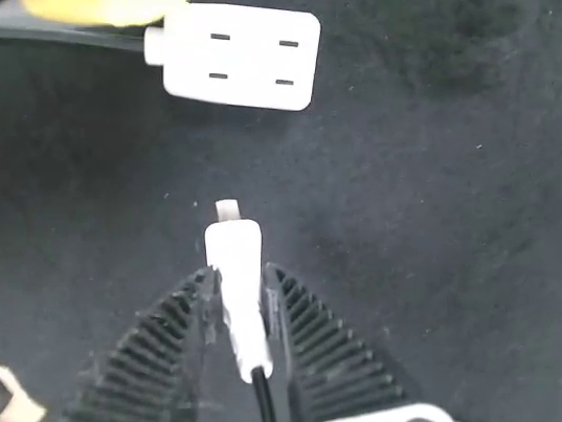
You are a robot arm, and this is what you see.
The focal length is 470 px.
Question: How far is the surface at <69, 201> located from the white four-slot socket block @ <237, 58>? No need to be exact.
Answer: 89 mm

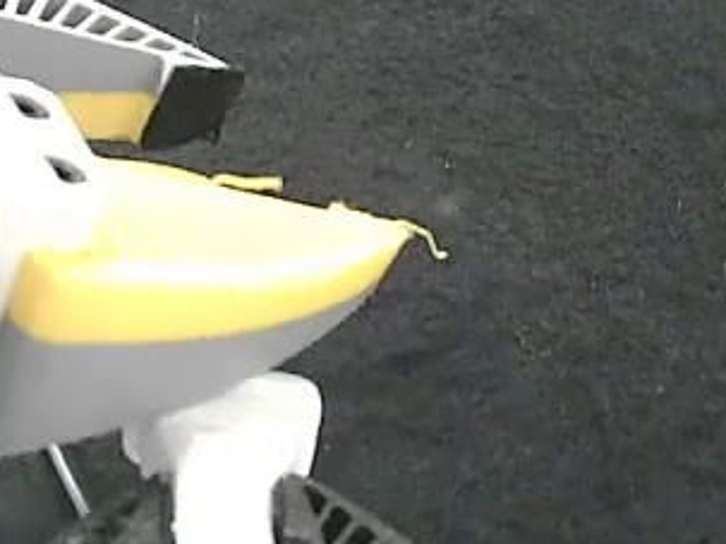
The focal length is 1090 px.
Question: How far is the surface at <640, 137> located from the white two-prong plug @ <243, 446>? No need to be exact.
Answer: 163 mm

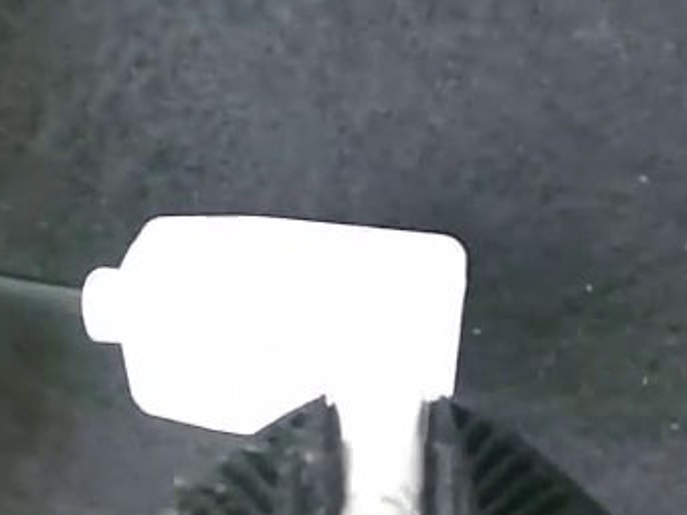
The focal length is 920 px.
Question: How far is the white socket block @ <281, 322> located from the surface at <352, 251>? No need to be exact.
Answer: 16 mm

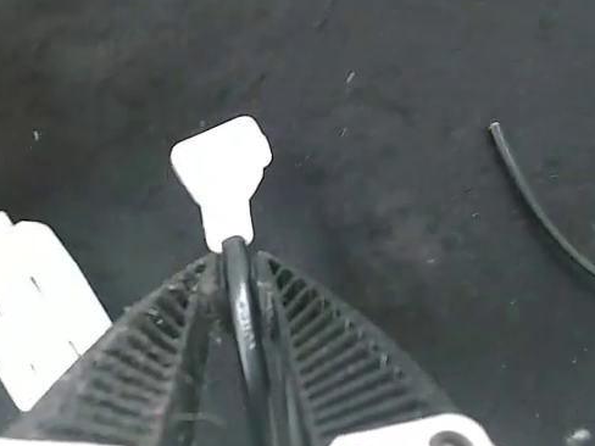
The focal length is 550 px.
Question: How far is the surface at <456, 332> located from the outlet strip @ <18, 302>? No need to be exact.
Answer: 141 mm

